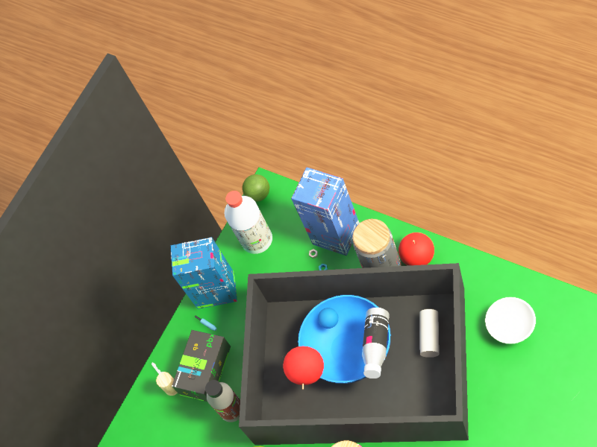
- Can you tell if point 160,258 is closer to the camera than the box at 201,364? Write 1 for yes and 0 for no.
- 0
- From the camera, how far is the bottle at 374,341?
- It's roughly 7.0 feet from the lens.
- i need the depth for point 548,416
- Somewhere near 7.0 feet.
- Can you estimate how far the bottle at 374,341 is from the cylinder at 166,383?
- Just about 1.4 feet.
